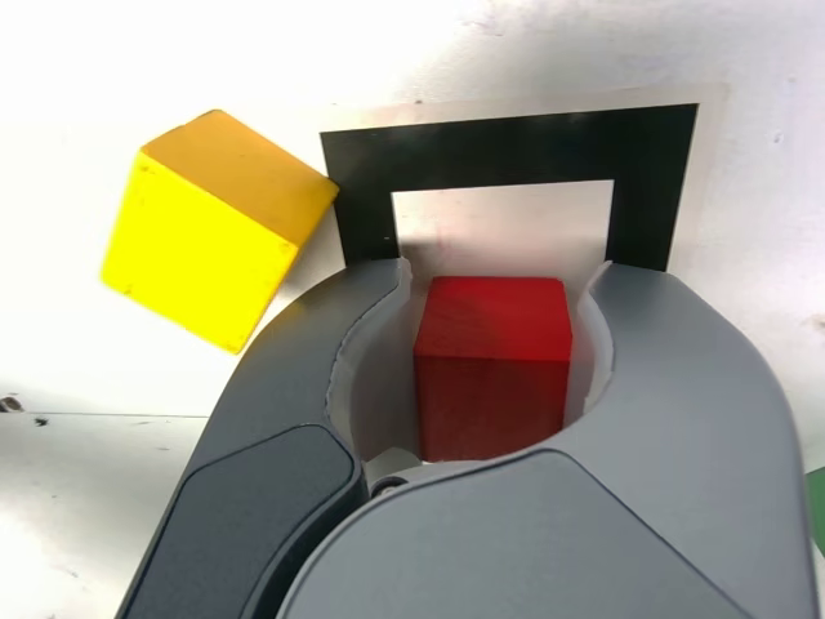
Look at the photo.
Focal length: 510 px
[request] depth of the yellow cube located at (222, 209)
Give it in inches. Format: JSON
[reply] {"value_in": 4.3}
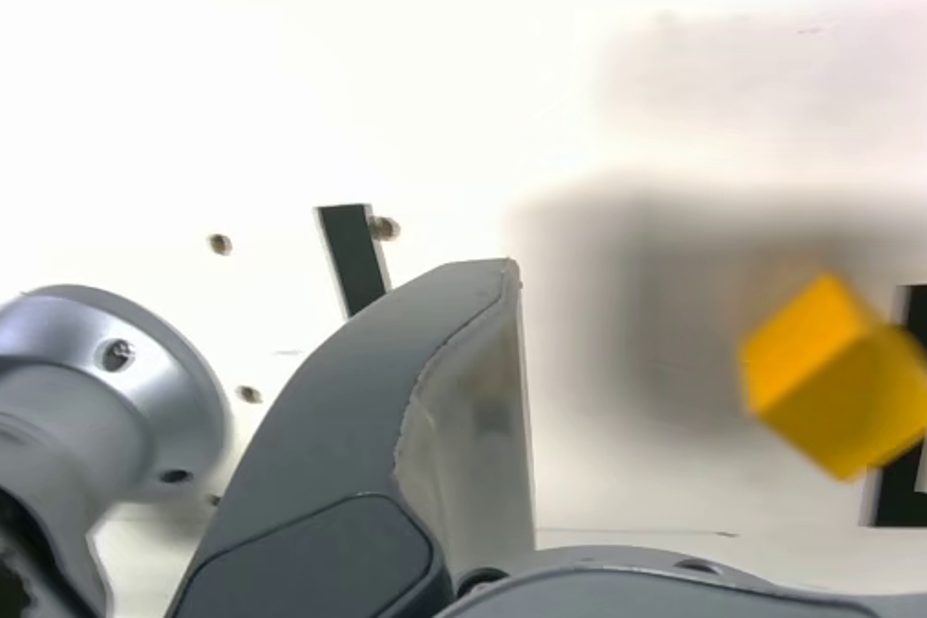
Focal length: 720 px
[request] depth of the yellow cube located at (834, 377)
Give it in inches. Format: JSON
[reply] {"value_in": 7.9}
